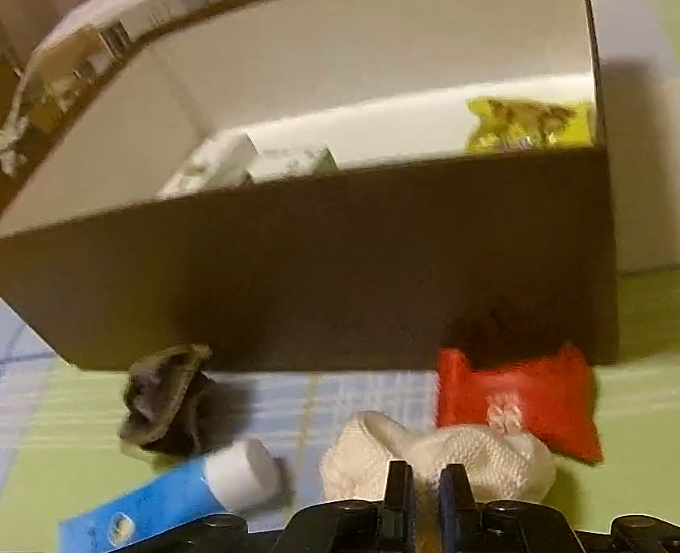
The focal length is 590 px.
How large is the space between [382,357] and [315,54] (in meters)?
0.265

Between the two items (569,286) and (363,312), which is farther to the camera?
(363,312)

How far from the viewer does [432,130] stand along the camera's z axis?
0.402 meters

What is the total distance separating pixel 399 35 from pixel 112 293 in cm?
26.2

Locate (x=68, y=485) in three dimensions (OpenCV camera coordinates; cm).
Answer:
(-16.4, 11.7, 31.5)

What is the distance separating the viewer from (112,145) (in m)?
0.429

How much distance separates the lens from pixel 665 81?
0.356 m

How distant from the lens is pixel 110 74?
426 millimetres

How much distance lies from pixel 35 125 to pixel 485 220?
119.9 cm

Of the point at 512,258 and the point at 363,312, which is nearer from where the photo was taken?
the point at 512,258

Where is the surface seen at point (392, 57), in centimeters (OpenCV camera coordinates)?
(3.4, -16.1, 42.2)

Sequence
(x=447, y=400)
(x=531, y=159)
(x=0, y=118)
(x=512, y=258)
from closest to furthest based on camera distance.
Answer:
1. (x=531, y=159)
2. (x=512, y=258)
3. (x=447, y=400)
4. (x=0, y=118)

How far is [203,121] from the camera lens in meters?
0.516

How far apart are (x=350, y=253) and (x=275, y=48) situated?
10.99 inches

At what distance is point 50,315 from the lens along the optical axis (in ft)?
1.085

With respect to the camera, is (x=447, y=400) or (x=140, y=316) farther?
(x=140, y=316)

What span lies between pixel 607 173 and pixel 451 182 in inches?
1.90

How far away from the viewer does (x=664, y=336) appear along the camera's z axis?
237 millimetres

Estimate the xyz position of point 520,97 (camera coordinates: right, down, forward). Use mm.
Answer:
(122, -127, 396)

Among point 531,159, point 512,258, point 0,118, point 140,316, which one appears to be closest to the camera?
point 531,159

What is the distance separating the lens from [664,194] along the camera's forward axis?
29.1 cm

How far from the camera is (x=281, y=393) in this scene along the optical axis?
0.301 metres
